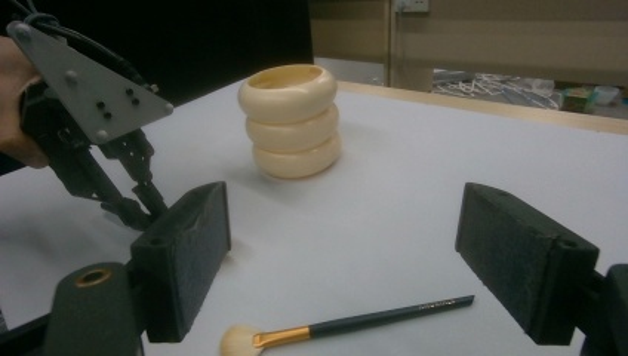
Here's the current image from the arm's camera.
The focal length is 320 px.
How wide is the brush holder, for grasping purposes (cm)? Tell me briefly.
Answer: Width-wise, the brush holder comes in at 9.5 cm.
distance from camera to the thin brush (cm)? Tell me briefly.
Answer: The thin brush has a depth from the camera of 19.7 cm.
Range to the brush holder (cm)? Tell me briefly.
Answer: The brush holder is at a depth of 29.6 cm.
